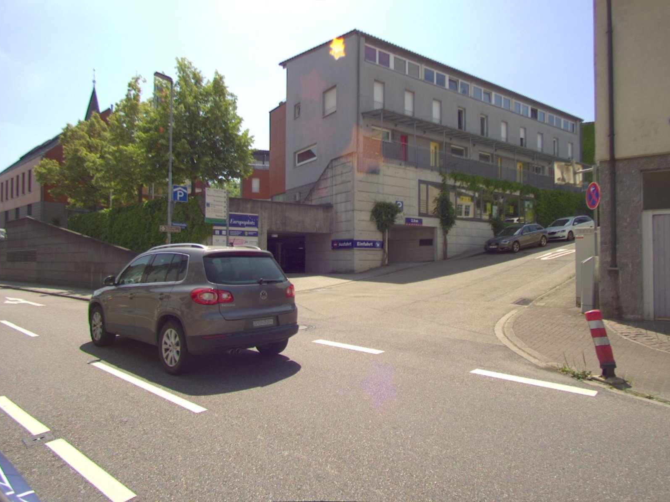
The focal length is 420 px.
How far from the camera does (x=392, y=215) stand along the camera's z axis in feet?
72.5

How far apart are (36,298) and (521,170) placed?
33.5 m

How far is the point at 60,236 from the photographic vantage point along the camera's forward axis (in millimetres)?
23136

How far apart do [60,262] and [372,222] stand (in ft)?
58.1

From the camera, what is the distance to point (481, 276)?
53.4ft

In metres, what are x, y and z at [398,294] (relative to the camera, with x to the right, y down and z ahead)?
(1.97, 1.32, 13.15)

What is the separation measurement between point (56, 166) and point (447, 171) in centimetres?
3004

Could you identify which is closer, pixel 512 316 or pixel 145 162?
pixel 512 316

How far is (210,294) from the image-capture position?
4629 mm

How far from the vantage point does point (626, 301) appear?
8436mm

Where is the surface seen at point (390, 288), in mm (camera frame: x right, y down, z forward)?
(1941, 1274, 14524)

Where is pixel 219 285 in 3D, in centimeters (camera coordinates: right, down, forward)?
(-130, 37, 467)

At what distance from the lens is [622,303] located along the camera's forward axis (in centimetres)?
843

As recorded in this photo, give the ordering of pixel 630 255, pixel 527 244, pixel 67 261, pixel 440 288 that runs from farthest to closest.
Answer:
1. pixel 527 244
2. pixel 67 261
3. pixel 440 288
4. pixel 630 255

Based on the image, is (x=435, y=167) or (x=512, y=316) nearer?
(x=512, y=316)

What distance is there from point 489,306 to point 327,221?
12962mm

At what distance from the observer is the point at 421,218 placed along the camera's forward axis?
24.0 meters

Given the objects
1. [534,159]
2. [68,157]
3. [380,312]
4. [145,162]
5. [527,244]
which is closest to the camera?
[380,312]

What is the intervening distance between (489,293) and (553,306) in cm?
252

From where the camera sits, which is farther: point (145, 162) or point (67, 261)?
point (67, 261)

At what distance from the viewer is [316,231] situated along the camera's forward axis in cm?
2215

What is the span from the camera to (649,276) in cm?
844

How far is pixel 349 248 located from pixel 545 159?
2275cm
